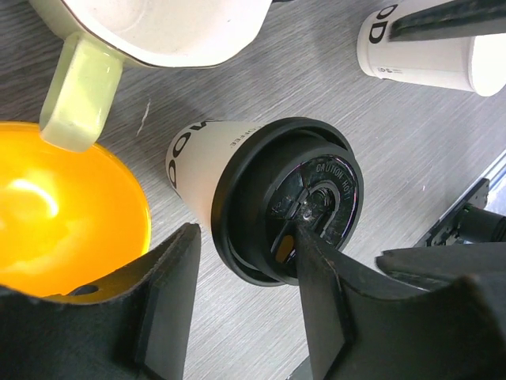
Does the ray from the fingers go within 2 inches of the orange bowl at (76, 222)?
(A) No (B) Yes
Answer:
(A)
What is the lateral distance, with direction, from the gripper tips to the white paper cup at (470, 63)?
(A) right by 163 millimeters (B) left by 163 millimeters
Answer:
(A)
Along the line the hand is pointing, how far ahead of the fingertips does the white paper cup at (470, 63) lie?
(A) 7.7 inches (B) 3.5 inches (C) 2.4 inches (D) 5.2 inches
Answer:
(D)
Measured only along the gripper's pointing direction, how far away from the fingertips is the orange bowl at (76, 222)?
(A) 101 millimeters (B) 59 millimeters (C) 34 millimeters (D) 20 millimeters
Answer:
(D)
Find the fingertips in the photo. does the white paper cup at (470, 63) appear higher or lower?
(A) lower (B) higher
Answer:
(B)
